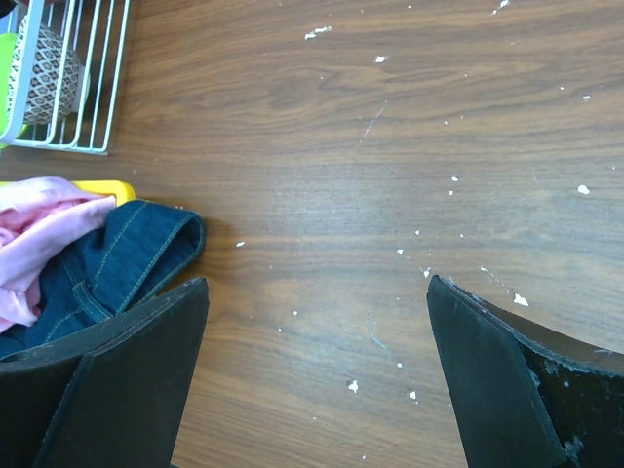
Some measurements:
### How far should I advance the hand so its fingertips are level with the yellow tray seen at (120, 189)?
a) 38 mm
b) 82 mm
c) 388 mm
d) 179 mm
d

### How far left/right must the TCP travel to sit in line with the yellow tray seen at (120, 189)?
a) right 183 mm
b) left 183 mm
b

